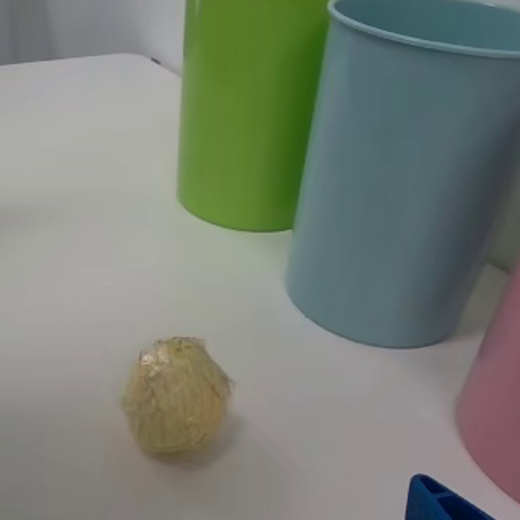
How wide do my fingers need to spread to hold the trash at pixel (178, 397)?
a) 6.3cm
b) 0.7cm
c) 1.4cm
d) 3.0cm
a
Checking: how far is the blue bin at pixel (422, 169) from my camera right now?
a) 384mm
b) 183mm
a
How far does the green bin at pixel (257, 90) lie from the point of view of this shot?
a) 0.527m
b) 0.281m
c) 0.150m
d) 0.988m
a
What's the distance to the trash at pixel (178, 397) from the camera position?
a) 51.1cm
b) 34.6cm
b
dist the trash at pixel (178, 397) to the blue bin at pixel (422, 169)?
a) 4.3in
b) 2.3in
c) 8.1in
c
